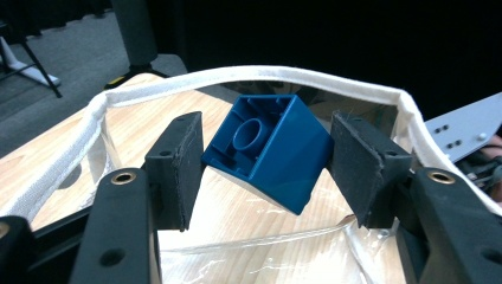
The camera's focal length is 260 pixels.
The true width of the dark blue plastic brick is 4.8 cm.
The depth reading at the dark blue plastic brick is 9.3 cm.
